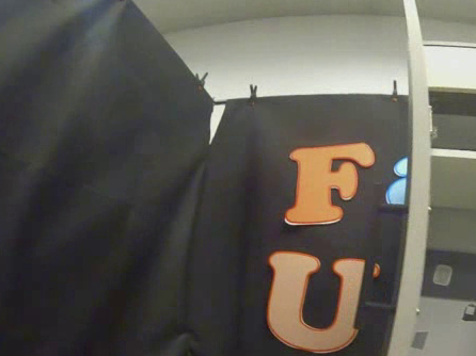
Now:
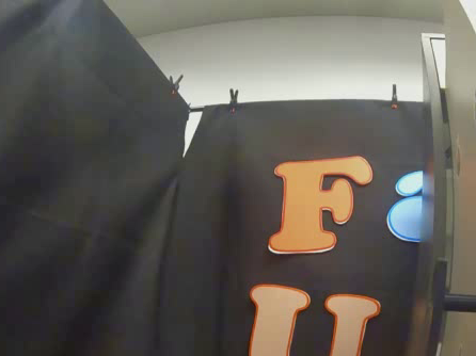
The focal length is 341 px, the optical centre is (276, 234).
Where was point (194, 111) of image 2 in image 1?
[218, 104]
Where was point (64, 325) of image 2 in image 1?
[110, 282]
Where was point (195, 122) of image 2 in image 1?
[220, 113]
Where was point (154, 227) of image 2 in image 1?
[184, 204]
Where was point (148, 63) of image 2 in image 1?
[178, 62]
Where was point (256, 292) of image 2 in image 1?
[274, 258]
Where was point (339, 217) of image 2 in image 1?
[345, 194]
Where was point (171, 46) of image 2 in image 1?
[195, 43]
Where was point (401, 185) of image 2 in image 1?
[399, 167]
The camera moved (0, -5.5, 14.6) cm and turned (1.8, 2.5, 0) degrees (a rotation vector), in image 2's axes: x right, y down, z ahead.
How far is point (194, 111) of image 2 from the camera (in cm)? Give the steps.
Match in image 1: (218, 104)
Lens distortion: too large to triangulate
Depth ≈ 119.0 cm
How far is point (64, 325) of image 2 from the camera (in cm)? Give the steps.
Match in image 1: (110, 282)
Lens distortion: too large to triangulate
Depth ≈ 56.6 cm
